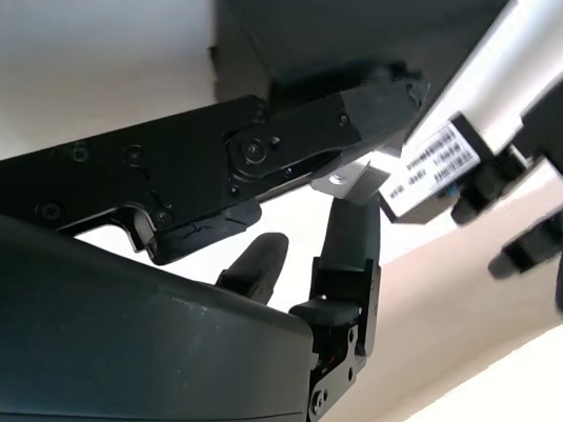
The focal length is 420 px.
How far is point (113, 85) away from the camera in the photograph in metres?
0.145

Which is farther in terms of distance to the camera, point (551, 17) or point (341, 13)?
point (551, 17)

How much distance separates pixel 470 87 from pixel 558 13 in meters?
0.061

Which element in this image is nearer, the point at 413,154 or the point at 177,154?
the point at 177,154

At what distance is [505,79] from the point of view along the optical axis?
29.5 cm

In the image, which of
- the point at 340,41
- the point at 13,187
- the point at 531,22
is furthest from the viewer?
the point at 531,22

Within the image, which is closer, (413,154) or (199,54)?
(199,54)

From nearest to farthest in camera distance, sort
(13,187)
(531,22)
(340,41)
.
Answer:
(13,187) < (340,41) < (531,22)

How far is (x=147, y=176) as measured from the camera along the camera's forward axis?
0.080 metres

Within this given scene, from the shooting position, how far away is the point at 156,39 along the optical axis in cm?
13.8

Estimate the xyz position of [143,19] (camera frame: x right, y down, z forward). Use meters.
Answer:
(-0.043, -0.060, 0.130)

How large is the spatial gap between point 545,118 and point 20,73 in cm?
27.3

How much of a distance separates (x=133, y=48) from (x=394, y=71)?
84 millimetres

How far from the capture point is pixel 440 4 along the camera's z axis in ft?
0.410

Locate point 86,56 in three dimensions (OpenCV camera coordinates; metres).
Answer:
(-0.062, -0.049, 0.131)

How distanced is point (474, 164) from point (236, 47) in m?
0.234

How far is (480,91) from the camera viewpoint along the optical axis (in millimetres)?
292

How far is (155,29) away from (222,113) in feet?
0.215

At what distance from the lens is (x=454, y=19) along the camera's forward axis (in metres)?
0.124

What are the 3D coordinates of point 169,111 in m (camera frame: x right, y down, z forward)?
(-0.045, -0.040, 0.168)

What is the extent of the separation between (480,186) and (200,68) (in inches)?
9.86

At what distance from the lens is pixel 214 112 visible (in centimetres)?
8.8

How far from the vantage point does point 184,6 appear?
13.2cm
